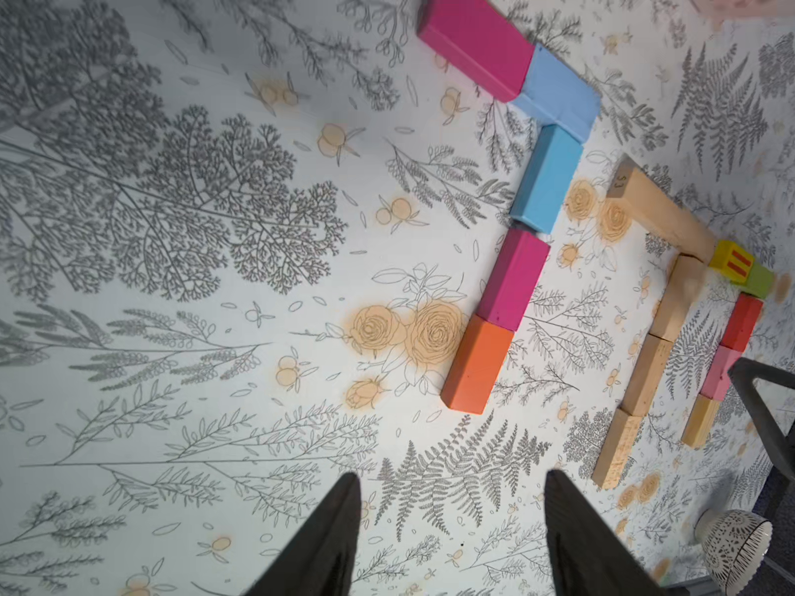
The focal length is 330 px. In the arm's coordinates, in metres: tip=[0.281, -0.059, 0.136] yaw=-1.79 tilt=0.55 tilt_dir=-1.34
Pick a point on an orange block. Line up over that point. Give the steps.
Orange block: pixel (484, 344)
Where the gripper would land: (351, 344)
Offset right in the picture ≈ 0.082 m
Offset up in the picture ≈ -0.010 m
Picture right, in the arm's axes = (cos(yaw), sin(yaw)) = (cos(-1.79), sin(-1.79)) = (-0.217, -0.976)
Picture up, in the arm's axes = (-sin(yaw), cos(yaw)) = (0.976, -0.217)
Move = offset right * picture right + offset up * picture up = 0.082 * (-0.217, -0.976) + (-0.010) * (0.976, -0.217) = (-0.028, -0.078) m
New position = tip + move = (0.281, -0.059) + (-0.028, -0.078) = (0.253, -0.137) m
Length of the move = sqrt((-0.028)^2 + (-0.078)^2) = 0.083 m
Already lined up (within 0.02 m)? 0.083 >= 0.02, so no
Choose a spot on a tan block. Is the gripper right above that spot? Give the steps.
Tan block: pixel (623, 429)
Where the gripper would land: (351, 344)
Offset right in the picture ≈ 0.246 m
Offset up in the picture ≈ -0.124 m
Picture right, in the arm's axes = (cos(yaw), sin(yaw)) = (cos(-1.79), sin(-1.79)) = (-0.217, -0.976)
Picture up, in the arm's axes = (-sin(yaw), cos(yaw)) = (0.976, -0.217)
Move = offset right * picture right + offset up * picture up = 0.246 * (-0.217, -0.976) + (-0.124) * (0.976, -0.217) = (-0.174, -0.213) m
New position = tip + move = (0.281, -0.059) + (-0.174, -0.213) = (0.107, -0.272) m
Length of the move = sqrt((-0.174)^2 + (-0.213)^2) = 0.275 m
Lined up (within 0.02 m)? 0.275 >= 0.02, so no
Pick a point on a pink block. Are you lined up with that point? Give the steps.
Pink block: pixel (524, 251)
Where the gripper would land: (351, 344)
Offset right in the picture ≈ 0.110 m
Offset up in the picture ≈ 0.046 m
Picture right, in the arm's axes = (cos(yaw), sin(yaw)) = (cos(-1.79), sin(-1.79)) = (-0.217, -0.976)
Picture up, in the arm's axes = (-sin(yaw), cos(yaw)) = (0.976, -0.217)
Move = offset right * picture right + offset up * picture up = 0.110 * (-0.217, -0.976) + 0.046 * (0.976, -0.217) = (0.021, -0.117) m
New position = tip + move = (0.281, -0.059) + (0.021, -0.117) = (0.302, -0.176) m
Length of the move = sqrt(0.021^2 + (-0.117)^2) = 0.119 m
Lined up (within 0.02 m)? 0.119 >= 0.02, so no
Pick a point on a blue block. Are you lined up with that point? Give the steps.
Blue block: pixel (544, 187)
Where the gripper would land: (351, 344)
Offset right in the picture ≈ 0.123 m
Offset up in the picture ≈ 0.084 m
Picture right, in the arm's axes = (cos(yaw), sin(yaw)) = (cos(-1.79), sin(-1.79)) = (-0.217, -0.976)
Picture up, in the arm's axes = (-sin(yaw), cos(yaw)) = (0.976, -0.217)
Move = offset right * picture right + offset up * picture up = 0.123 * (-0.217, -0.976) + 0.084 * (0.976, -0.217) = (0.055, -0.138) m
New position = tip + move = (0.281, -0.059) + (0.055, -0.138) = (0.336, -0.197) m
Length of the move = sqrt(0.055^2 + (-0.138)^2) = 0.149 m
Lined up (within 0.02 m)? 0.149 >= 0.02, so no
